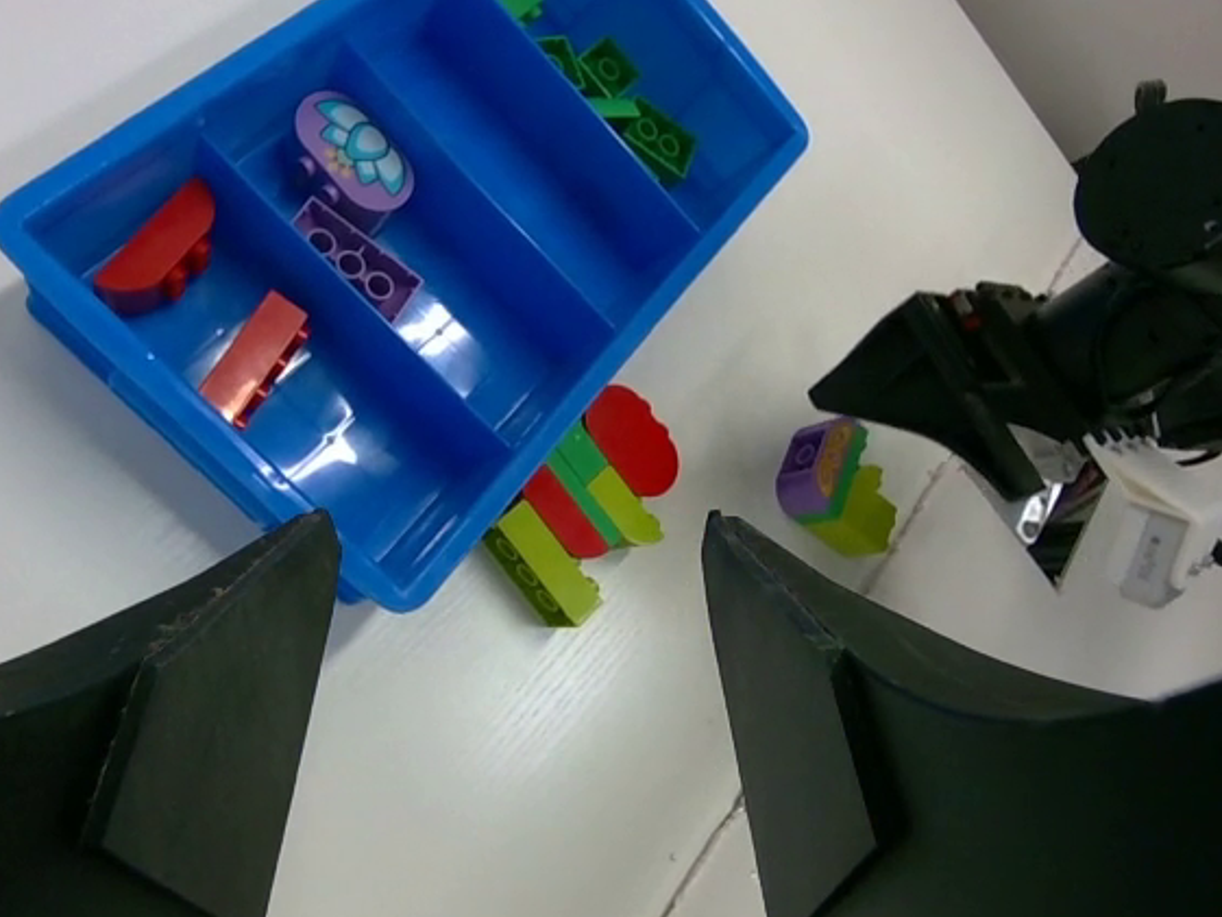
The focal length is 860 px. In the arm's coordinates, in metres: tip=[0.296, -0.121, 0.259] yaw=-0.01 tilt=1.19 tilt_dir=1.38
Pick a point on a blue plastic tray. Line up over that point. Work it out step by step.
Blue plastic tray: pixel (447, 428)
Going straight down, the gripper lands at: (299, 618)
Offset right in the picture ≈ 0.055 m
Offset up in the picture ≈ 0.084 m
Picture right, in the arm's axes = (cos(yaw), sin(yaw)) = (cos(-0.01), sin(-0.01)) = (1.000, -0.010)
Picture up, in the arm's axes = (-sin(yaw), cos(yaw)) = (0.010, 1.000)
Move = offset right · picture right + offset up · picture up = 0.055 · (1.000, -0.010) + 0.084 · (0.010, 1.000) = (0.056, 0.083) m
New position = tip + move = (0.296, -0.121) + (0.056, 0.083) = (0.352, -0.038) m
Length of the move = √(0.056² + 0.083²) = 0.100 m
Lined up before the move (within 0.02 m)? 0.100 ≥ 0.02, so no
